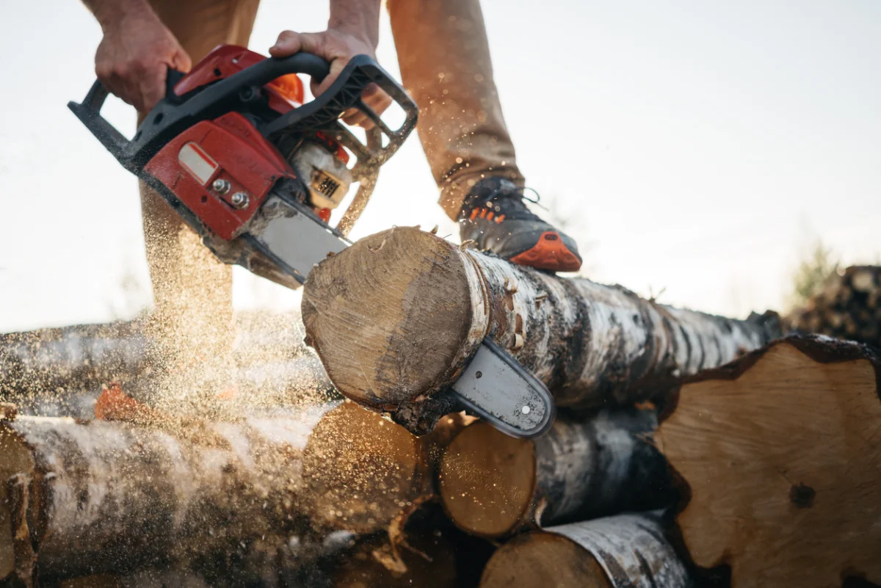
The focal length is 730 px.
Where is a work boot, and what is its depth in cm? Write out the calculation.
Position in the image: (514, 228)
Edge pixels: (465, 197), (578, 269)
Size in the image = sqrt((578 - 465)^2 + (269 - 197)^2) = 134 px
Physical size ≈ 20.5 cm
Depth = focal length * physical size / size in the image = 730 * 20.5 / 134 = 111.7 cm
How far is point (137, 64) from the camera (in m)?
1.211
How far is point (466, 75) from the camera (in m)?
1.441
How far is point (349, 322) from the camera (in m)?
0.795
